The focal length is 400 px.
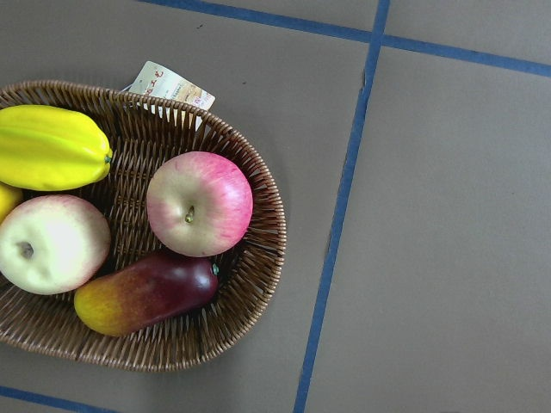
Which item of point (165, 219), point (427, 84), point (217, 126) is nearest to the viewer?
point (165, 219)

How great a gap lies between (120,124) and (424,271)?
30.1 cm

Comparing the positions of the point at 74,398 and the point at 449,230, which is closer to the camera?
the point at 449,230

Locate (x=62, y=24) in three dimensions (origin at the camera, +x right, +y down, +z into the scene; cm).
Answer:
(-19.7, -16.6, 36.5)

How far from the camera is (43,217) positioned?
305mm

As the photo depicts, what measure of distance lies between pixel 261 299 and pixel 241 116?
0.538 feet

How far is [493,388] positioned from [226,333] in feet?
0.84

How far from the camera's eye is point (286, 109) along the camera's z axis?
36.2cm

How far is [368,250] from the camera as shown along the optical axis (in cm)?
36.7

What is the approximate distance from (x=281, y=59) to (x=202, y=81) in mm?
74

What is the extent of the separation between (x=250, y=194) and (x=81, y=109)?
16.6 cm

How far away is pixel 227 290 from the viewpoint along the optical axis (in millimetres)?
352

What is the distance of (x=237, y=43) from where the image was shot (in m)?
0.36

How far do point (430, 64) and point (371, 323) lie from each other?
241 mm

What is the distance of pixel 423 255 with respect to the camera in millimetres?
365

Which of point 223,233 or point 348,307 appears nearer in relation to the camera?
point 223,233

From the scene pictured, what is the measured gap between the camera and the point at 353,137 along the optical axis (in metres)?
0.36

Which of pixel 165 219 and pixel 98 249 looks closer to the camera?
pixel 165 219

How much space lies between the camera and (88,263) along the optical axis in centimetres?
32.1

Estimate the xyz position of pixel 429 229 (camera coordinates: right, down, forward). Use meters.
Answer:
(0.139, 0.022, 0.363)

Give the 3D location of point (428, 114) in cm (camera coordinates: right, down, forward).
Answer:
(13.6, -8.2, 35.7)

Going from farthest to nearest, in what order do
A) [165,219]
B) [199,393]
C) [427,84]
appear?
[199,393] > [427,84] > [165,219]

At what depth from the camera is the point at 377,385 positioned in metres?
0.37
